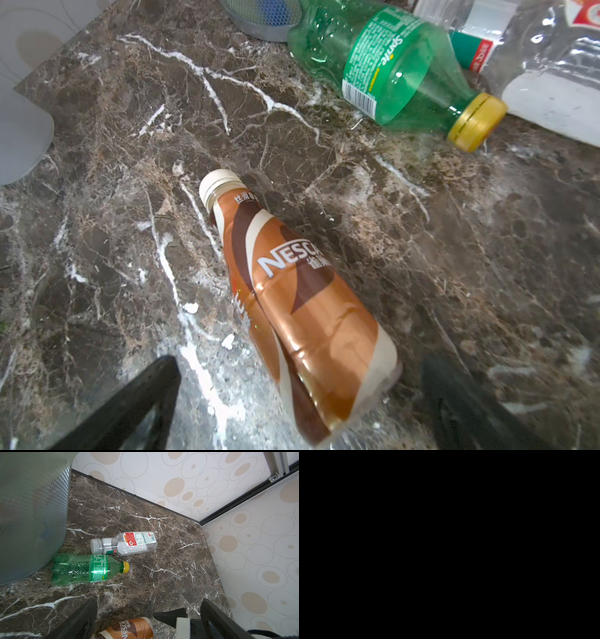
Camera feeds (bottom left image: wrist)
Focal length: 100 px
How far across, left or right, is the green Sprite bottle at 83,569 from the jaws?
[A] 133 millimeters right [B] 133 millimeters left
B
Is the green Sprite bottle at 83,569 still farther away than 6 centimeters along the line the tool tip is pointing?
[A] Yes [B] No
A
